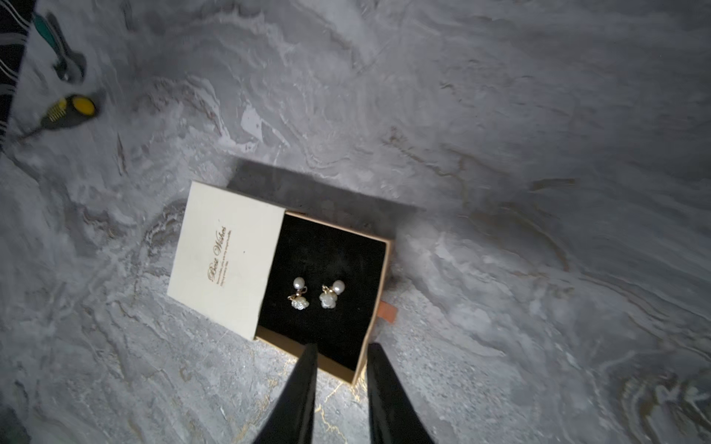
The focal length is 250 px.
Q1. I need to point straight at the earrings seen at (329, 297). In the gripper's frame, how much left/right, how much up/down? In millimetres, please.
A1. left 12 mm and down 32 mm

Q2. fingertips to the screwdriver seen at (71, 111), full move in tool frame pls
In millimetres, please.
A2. left 317 mm, up 62 mm and forward 240 mm

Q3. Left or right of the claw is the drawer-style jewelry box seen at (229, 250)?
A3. left

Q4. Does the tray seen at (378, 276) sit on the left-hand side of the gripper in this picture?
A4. no

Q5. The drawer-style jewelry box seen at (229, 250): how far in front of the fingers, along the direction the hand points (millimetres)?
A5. approximately 91 mm

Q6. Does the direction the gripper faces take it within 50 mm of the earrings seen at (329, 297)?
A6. yes

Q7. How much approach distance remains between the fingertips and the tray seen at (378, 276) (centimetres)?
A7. approximately 6.8 cm

